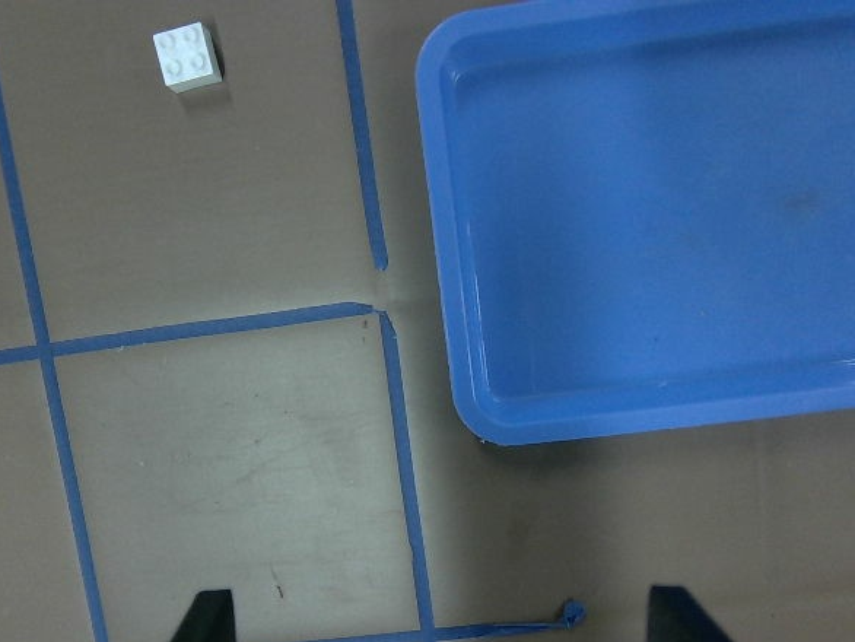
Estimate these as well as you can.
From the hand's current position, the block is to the left.
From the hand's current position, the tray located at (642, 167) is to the right.
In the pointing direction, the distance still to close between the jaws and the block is thirty centimetres.
